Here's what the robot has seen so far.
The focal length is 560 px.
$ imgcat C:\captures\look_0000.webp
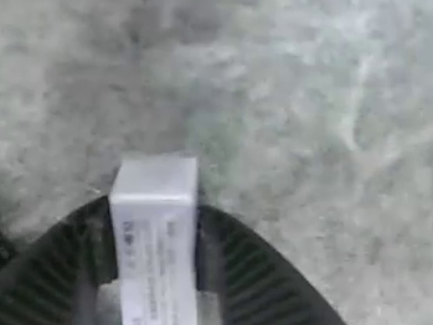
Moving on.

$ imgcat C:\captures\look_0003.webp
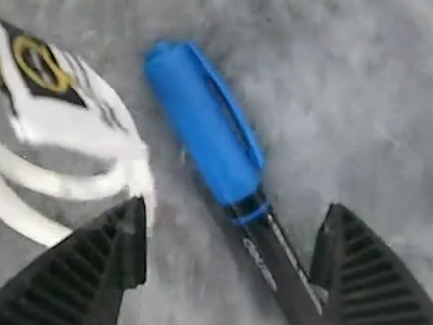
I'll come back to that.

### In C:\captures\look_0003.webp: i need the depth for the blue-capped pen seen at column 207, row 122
5.3 inches

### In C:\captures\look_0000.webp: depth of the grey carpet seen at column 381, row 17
4.3 inches

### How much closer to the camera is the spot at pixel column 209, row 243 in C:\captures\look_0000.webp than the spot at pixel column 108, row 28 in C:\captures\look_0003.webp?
0.9 inches

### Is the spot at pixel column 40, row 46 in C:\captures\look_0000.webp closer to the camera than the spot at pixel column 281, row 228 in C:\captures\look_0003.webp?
Yes

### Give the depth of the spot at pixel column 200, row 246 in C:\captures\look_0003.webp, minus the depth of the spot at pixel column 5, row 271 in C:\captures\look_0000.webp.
1.9 inches

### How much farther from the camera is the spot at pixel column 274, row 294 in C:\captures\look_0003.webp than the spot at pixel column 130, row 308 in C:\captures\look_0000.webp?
1.0 inches

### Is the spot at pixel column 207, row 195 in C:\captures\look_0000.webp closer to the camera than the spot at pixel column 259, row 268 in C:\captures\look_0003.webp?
Yes

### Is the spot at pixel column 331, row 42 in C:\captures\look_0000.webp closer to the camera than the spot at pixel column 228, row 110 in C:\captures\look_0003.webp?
Yes

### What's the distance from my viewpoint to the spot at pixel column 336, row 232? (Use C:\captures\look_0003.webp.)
4.7 inches

